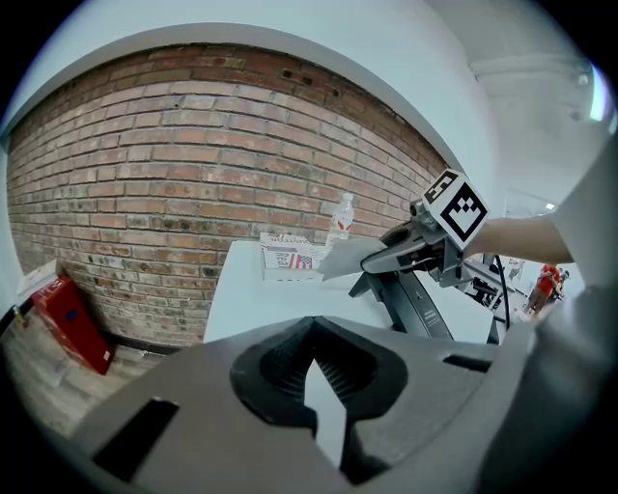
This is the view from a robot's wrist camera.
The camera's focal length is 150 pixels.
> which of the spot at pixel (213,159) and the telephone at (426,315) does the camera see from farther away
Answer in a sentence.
Ranking the spot at pixel (213,159) and the telephone at (426,315) by depth, the farther comes out as the spot at pixel (213,159).
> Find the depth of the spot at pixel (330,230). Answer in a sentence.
The spot at pixel (330,230) has a depth from the camera of 50.3 cm.
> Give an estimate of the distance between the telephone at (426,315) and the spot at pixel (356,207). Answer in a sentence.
Taking depth into account, the telephone at (426,315) and the spot at pixel (356,207) are 51.2 cm apart.
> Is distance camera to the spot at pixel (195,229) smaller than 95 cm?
yes
